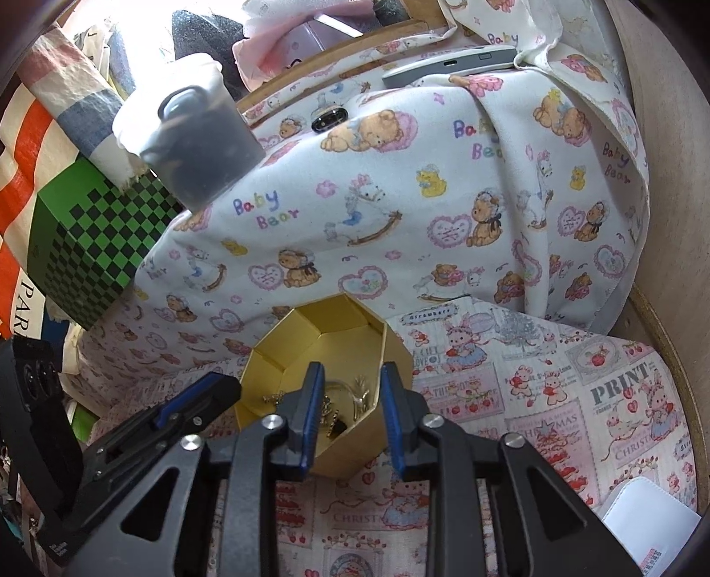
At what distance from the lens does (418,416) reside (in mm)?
79

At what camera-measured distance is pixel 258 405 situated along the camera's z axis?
0.19 meters

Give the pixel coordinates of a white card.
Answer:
(653, 529)

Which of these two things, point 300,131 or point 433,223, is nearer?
point 433,223

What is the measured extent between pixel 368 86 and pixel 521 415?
0.26m

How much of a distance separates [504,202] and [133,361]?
0.49 meters

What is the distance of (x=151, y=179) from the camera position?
22.4 centimetres

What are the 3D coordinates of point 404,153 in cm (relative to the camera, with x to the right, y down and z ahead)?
(2.5, -6.9, 12.6)

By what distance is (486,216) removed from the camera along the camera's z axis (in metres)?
0.15

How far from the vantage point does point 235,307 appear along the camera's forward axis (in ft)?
0.71

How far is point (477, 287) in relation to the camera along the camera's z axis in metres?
0.19

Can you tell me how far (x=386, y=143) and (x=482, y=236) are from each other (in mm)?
85

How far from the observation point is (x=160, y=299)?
0.21 m

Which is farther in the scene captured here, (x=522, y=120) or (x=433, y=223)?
(x=433, y=223)

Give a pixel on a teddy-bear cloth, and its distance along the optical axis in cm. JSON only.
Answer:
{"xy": [399, 200], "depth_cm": 14.3}

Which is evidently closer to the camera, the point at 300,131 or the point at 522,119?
the point at 522,119

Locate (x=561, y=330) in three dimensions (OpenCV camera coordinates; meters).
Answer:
(0.152, 0.029, 0.157)

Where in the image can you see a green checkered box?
(88,249)

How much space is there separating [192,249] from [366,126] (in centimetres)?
14.6

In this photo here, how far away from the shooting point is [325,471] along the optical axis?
0.12 metres
